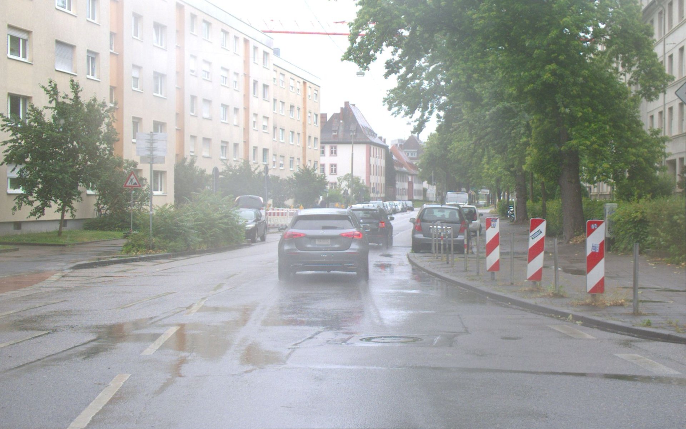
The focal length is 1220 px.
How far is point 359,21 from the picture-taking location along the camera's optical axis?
44.9 meters

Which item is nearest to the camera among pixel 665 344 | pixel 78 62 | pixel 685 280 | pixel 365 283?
pixel 665 344

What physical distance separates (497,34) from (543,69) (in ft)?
8.74

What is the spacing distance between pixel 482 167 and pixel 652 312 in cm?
522

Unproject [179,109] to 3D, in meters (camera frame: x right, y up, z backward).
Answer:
(-9.33, 5.82, -71.05)

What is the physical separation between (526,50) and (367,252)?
2024cm

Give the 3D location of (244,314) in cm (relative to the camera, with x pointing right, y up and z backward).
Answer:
(-179, -194, -2286)

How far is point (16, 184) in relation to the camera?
4988cm

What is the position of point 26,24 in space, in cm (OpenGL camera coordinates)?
(-1309, 767, -5105)

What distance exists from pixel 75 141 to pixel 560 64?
19404 mm

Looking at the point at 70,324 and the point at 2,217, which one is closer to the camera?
the point at 70,324

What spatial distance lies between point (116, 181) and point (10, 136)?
4573mm

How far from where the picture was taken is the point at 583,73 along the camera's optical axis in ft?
129

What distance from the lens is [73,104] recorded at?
1830 inches

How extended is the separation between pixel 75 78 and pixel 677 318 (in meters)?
43.4

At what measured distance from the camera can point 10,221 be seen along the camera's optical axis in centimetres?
4945

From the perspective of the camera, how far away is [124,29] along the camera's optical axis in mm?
63237

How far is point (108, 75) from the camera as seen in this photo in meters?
60.0

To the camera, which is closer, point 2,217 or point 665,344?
point 665,344

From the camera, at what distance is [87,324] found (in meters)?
15.6

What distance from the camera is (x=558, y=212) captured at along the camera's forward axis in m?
19.8

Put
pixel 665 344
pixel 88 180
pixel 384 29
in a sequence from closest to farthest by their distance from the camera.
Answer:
pixel 665 344 < pixel 384 29 < pixel 88 180

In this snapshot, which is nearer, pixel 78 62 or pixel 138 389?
pixel 138 389
